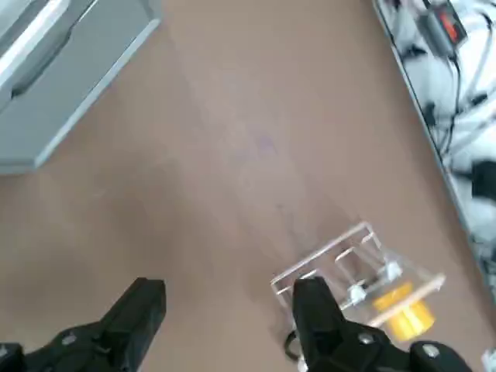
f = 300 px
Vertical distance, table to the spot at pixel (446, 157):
2.5 cm
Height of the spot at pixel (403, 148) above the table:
0.0 cm
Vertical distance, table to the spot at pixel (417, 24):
5.5 cm
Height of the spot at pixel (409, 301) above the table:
16.9 cm
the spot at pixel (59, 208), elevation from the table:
0.0 cm
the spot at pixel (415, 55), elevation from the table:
3.4 cm
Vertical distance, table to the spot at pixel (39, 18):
26.6 cm
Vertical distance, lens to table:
56.3 cm
